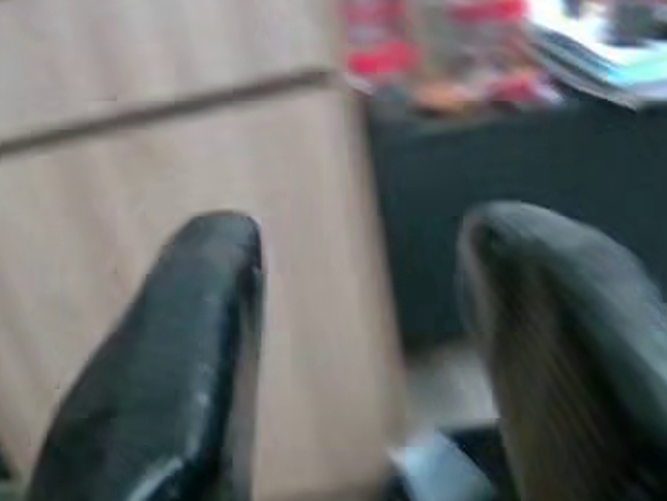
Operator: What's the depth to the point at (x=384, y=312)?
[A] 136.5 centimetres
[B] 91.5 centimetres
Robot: B
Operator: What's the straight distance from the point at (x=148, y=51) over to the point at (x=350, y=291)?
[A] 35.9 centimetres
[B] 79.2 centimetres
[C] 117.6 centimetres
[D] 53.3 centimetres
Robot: A
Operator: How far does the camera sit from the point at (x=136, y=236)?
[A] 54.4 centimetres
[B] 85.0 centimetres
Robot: B
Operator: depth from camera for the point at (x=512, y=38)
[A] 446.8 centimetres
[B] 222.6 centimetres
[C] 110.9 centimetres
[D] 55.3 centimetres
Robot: C
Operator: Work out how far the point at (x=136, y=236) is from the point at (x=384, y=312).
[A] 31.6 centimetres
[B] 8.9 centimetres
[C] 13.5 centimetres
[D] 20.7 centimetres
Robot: A
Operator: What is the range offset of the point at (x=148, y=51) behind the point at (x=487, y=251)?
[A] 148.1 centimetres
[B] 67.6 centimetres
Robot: B
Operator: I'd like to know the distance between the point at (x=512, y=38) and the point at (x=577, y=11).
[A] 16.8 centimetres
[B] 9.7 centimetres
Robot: A
